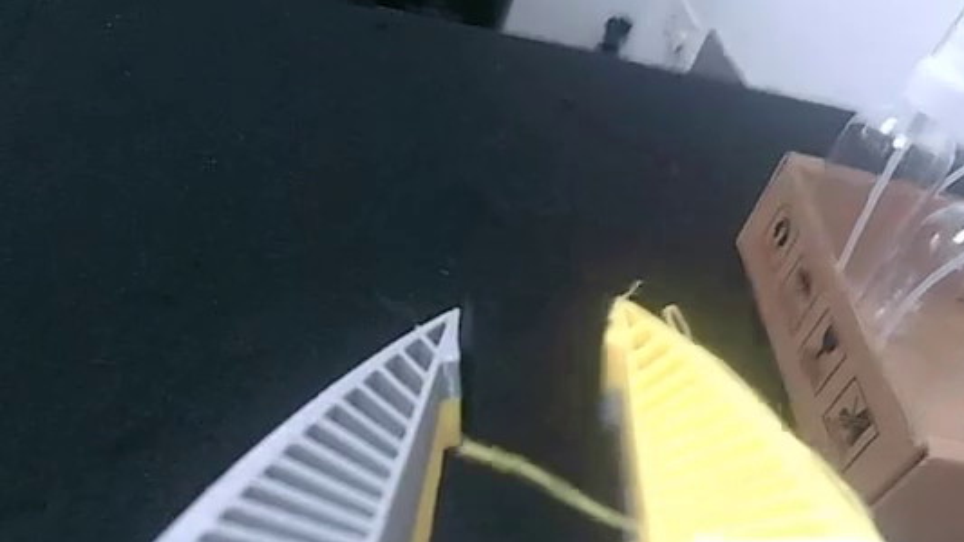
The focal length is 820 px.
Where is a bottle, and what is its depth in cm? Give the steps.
Pixel: (901, 145)
Opposite edges: (869, 112), (947, 170)
Size in the image = √((947 − 869)² + (170 − 112)²) = 97 px
True size ≈ 3.5 cm
Distance from the camera = focal length × true size / size in the image = 820 × 3.5 / 97 = 29.6 cm
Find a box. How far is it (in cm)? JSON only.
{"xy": [946, 497], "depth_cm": 25.0}
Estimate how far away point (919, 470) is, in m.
0.241
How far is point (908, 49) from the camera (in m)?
1.038
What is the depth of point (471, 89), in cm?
40.3
